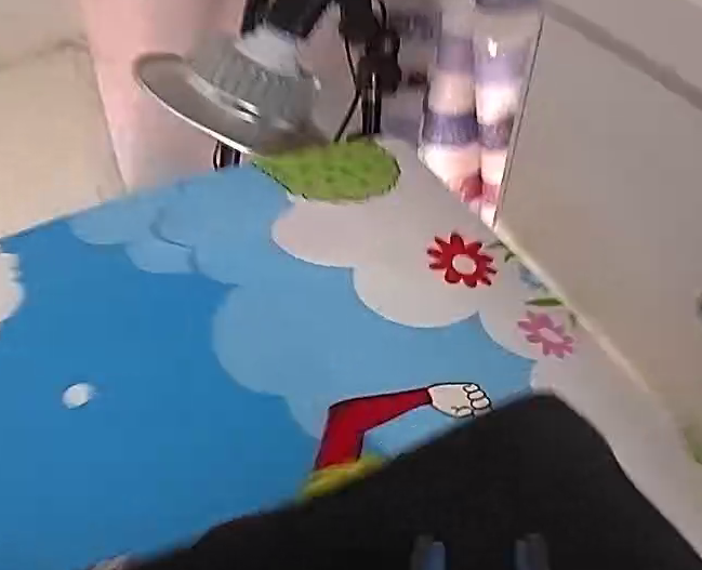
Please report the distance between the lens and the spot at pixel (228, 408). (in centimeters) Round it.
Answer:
~28 cm
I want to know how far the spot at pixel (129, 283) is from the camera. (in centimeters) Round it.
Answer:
~33 cm
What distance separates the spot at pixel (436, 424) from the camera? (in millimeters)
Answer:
~272 mm
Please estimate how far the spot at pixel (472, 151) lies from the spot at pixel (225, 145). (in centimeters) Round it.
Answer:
~18 cm
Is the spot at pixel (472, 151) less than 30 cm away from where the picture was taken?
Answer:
no
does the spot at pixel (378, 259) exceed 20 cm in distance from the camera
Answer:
yes
